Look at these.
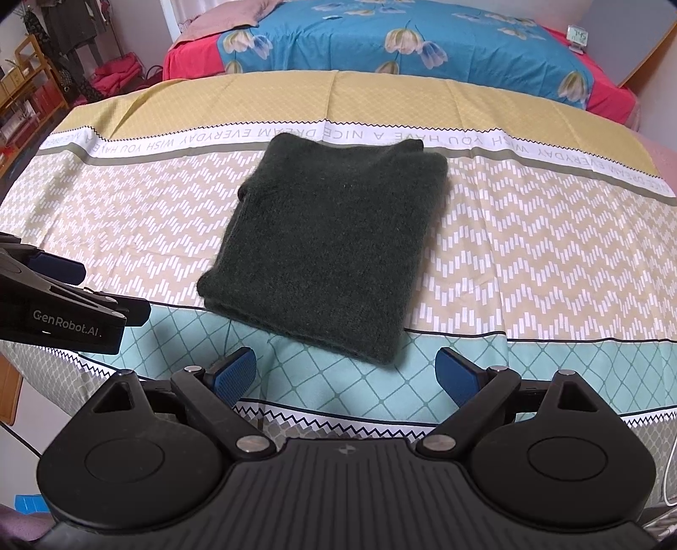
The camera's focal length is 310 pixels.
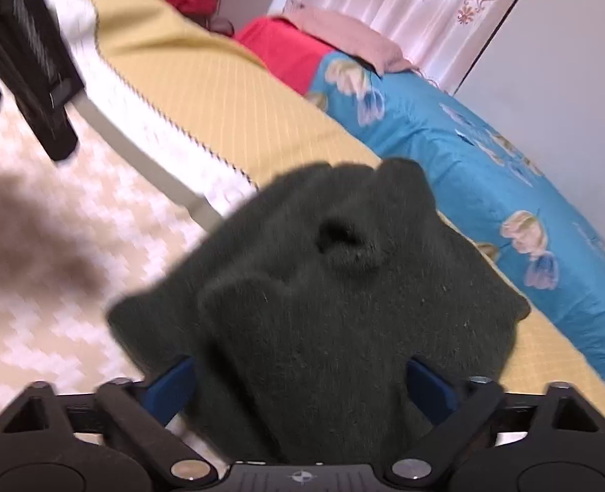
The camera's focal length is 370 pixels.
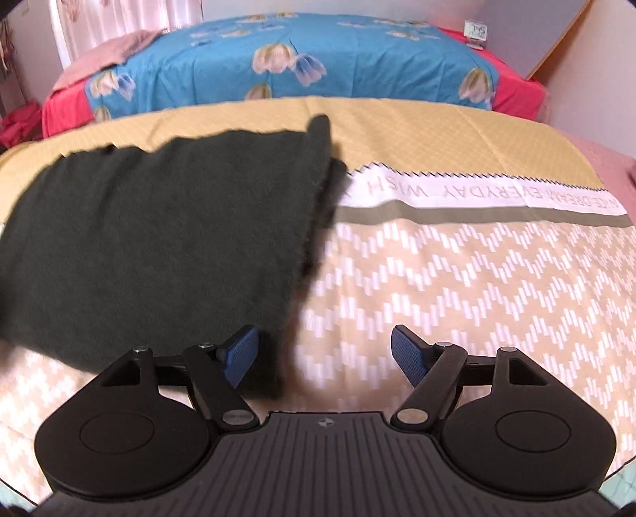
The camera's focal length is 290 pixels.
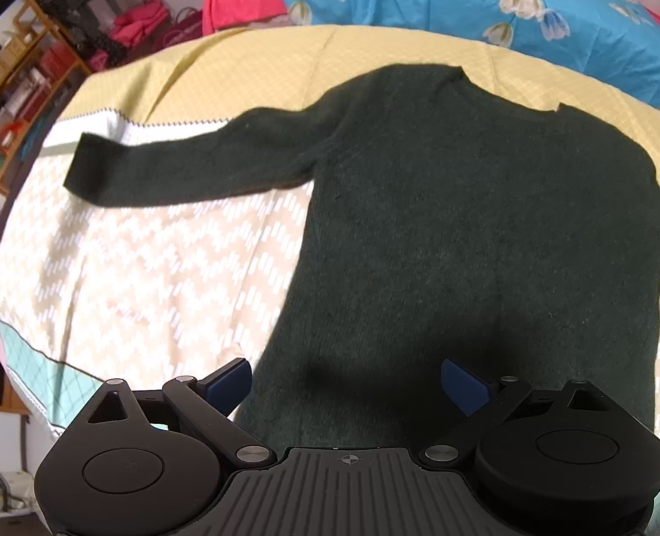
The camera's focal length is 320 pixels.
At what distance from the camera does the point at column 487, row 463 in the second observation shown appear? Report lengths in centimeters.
around 5.2 cm
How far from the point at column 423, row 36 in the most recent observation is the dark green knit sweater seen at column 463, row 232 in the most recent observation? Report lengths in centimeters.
around 32.4 cm
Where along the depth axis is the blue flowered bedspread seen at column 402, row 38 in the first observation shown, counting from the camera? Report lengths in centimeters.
around 77.2 cm
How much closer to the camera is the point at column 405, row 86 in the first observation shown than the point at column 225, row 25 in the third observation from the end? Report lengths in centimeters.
124.5 cm
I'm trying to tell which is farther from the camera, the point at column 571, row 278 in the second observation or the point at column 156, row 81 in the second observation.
the point at column 571, row 278 in the second observation
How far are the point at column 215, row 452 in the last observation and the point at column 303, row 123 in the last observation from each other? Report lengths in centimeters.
around 32.0 cm
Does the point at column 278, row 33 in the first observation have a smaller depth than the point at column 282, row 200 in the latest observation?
no
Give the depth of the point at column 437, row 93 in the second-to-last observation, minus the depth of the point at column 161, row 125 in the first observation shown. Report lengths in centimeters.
23.9 cm
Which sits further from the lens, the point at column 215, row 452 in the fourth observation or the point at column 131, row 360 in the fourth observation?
the point at column 131, row 360 in the fourth observation
